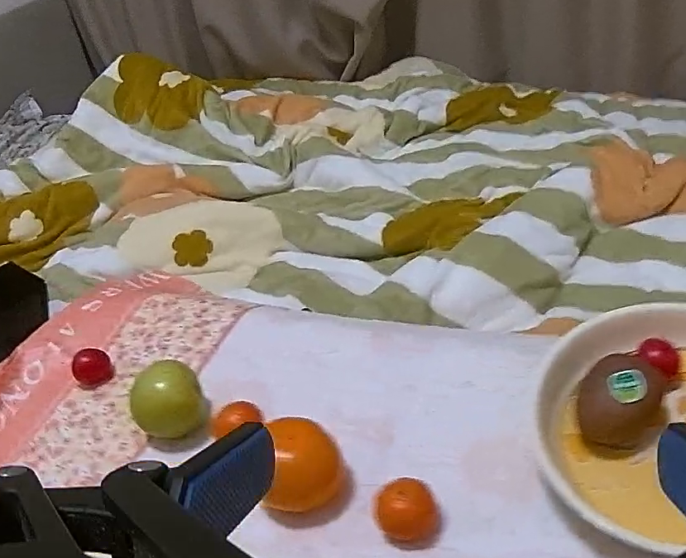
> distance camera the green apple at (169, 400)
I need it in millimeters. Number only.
403
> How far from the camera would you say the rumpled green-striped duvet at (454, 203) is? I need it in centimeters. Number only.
93.3
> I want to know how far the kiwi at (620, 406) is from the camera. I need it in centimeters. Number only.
32.4
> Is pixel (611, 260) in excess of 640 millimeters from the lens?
yes
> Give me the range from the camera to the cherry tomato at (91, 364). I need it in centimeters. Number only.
48.1
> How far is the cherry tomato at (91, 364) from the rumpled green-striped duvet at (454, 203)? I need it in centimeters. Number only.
61.8
